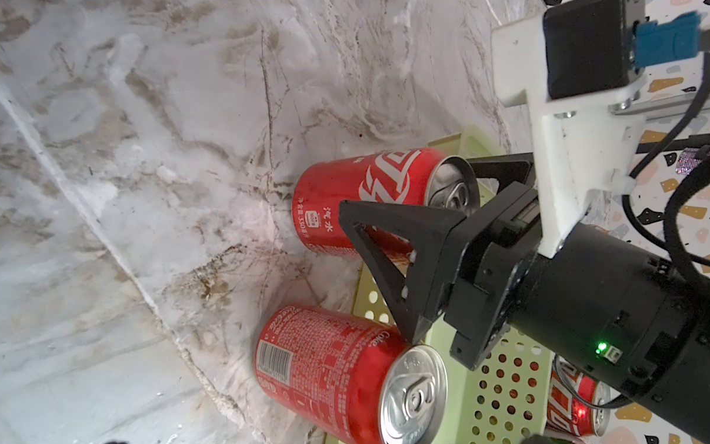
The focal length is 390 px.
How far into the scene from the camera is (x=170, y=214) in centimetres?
22.8

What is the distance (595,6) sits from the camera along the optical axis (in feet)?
0.44

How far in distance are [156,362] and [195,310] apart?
0.04 m

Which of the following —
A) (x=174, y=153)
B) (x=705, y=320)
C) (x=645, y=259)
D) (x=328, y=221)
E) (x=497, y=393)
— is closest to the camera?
(x=705, y=320)

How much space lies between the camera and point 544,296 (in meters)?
0.18

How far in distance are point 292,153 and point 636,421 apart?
849 millimetres

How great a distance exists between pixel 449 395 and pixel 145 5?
1.349 feet

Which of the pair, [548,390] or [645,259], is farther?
[548,390]

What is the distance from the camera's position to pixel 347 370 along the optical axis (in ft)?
0.67

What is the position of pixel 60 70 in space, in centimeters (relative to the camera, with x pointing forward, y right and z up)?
(19.1, -14.9, 7.1)

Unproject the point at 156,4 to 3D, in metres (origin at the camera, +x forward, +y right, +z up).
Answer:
(0.225, -0.116, 0.118)

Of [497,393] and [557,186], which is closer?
[557,186]

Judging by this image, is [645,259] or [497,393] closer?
[645,259]

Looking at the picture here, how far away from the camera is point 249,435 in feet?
0.86

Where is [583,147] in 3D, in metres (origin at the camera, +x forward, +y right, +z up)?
(0.159, 0.086, 0.026)

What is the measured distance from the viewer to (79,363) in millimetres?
194

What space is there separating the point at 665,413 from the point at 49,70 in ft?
0.99

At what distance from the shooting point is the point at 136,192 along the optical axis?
215 millimetres

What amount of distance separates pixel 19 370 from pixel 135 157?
114mm

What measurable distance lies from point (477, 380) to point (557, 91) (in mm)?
349

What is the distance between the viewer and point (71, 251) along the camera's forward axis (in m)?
0.19

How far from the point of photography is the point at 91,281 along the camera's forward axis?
0.652 ft

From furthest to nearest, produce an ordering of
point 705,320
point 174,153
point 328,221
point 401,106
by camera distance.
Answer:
point 401,106 > point 328,221 > point 174,153 > point 705,320
